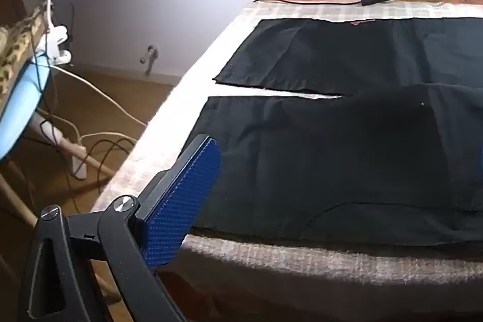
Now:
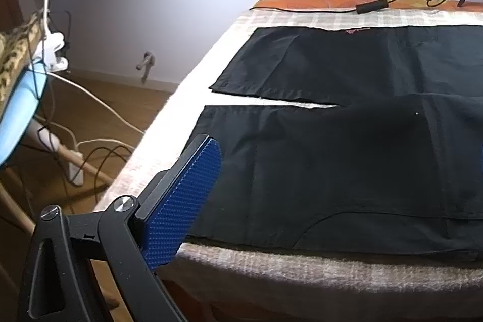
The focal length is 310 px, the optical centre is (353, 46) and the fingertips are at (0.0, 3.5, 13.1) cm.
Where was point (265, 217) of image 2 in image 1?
[270, 207]
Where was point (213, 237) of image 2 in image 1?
[217, 228]
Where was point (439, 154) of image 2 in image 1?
[446, 145]
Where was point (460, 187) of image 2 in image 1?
[469, 177]
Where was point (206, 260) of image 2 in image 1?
[208, 252]
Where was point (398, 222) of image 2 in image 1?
[406, 213]
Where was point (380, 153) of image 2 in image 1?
[386, 144]
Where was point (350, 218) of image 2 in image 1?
[357, 208]
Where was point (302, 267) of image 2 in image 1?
[306, 258]
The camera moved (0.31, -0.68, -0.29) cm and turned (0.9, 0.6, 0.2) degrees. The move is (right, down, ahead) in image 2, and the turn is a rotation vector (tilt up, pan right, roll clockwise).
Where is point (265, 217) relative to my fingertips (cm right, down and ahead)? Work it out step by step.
In image 1: (270, 207)
Lens distortion: too large to triangulate
Depth ≈ 24.5 cm
Right of the camera ≈ -8.1 cm
Down from the camera ≈ 15.7 cm
Offset = (right, down, depth) − fingertips = (-8.1, 15.7, 24.5) − (0.0, 3.5, 13.1) = (-8.1, 12.2, 11.4) cm
Would closing now pinch that exact spot? no
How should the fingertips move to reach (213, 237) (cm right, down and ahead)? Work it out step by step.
In image 1: (217, 228)
Lens distortion: too large to triangulate
Depth ≈ 22.0 cm
Right of the camera ≈ -12.7 cm
Down from the camera ≈ 17.3 cm
Offset = (right, down, depth) − fingertips = (-12.7, 17.3, 22.0) − (0.0, 3.5, 13.1) = (-12.7, 13.8, 8.9) cm
Would closing now pinch that exact spot? no
